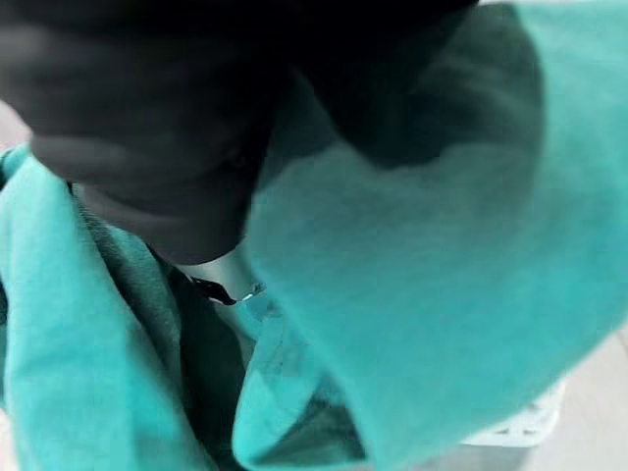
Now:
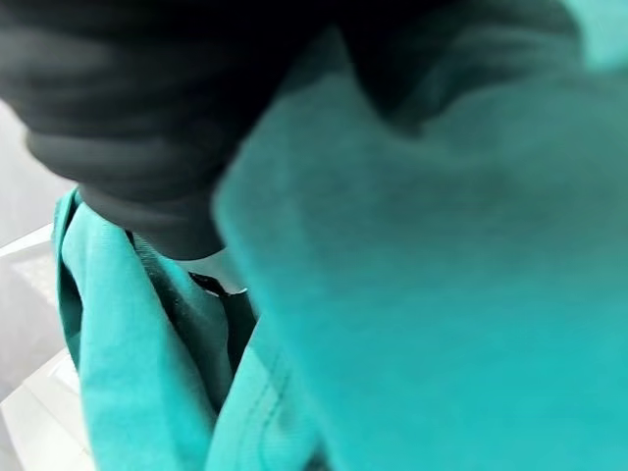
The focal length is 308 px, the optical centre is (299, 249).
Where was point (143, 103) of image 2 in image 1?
on the gripper
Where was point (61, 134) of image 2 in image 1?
on the gripper
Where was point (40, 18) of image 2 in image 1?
on the gripper
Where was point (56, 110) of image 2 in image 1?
on the gripper
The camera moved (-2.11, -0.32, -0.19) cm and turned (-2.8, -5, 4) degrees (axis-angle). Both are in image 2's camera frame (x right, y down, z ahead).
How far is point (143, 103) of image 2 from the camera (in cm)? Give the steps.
In image 1: it moves with the camera, so can't triangulate
Depth ≈ 4.8 cm
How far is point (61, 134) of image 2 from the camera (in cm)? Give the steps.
In image 1: it moves with the camera, so can't triangulate
Depth ≈ 5.3 cm
